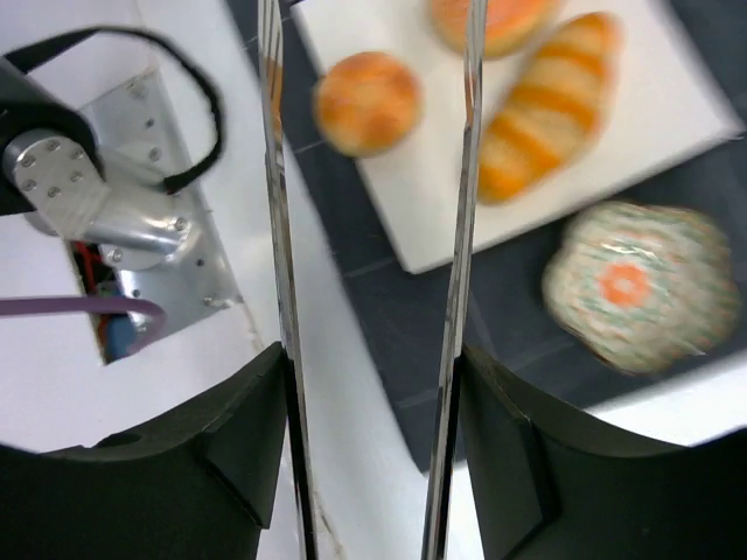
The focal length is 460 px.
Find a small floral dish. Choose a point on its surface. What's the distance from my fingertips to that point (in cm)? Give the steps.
Where the fingertips would meet: at (373, 352), depth ≈ 14.9 cm
Small floral dish: at (630, 286), depth ≈ 28.5 cm
Forward = object depth − fingertip depth = 28.5 − 14.9 = 13.6 cm
Right of the fingertips ≈ 15.8 cm
Down from the fingertips ≈ -2.1 cm
Total distance = √(forward² + right² + down²) = √(13.6² + 15.8² + (-2.1)²) = 21.0 cm
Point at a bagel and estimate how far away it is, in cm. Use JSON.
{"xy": [490, 18], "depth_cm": 27.4}
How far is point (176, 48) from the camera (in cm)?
36.0
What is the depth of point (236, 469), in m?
0.089
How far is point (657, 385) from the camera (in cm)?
28.4
